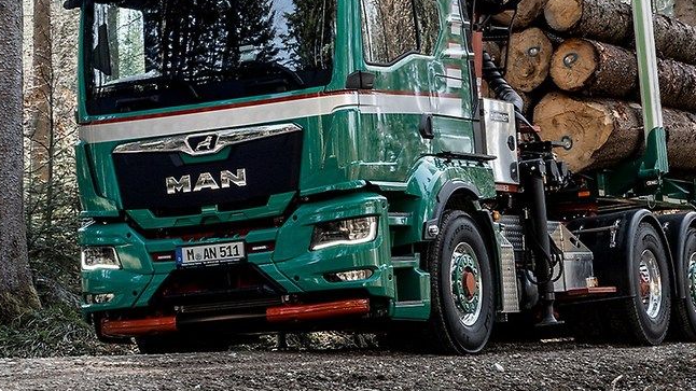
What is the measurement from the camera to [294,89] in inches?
336

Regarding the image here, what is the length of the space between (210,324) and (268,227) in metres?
0.79

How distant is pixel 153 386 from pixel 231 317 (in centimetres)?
215

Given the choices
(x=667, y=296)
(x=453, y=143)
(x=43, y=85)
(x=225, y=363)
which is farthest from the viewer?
(x=43, y=85)

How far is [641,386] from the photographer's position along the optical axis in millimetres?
7909

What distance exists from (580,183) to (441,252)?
9.31 ft

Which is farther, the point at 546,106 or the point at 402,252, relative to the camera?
the point at 546,106

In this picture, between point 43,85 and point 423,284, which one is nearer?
point 423,284

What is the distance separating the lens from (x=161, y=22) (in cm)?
895

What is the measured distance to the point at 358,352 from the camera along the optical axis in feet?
31.4

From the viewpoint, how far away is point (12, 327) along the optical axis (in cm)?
1074

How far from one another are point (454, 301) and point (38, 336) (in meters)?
3.37

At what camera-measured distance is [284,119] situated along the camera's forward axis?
8.51m

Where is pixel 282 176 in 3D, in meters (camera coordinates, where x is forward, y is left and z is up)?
(8.54, 0.40, 0.12)

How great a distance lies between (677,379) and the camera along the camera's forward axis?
8.21m

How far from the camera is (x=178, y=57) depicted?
8814 mm

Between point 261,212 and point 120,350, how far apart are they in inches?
89.5

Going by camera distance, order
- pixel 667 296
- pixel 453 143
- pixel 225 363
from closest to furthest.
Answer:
1. pixel 225 363
2. pixel 453 143
3. pixel 667 296

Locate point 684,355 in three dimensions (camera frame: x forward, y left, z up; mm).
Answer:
(9254, -2211, -1048)

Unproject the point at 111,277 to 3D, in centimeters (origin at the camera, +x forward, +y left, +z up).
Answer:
(893, 150, -52)

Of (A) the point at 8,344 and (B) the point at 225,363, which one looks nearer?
(B) the point at 225,363

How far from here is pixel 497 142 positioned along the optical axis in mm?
10332

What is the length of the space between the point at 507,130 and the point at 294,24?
8.23 ft
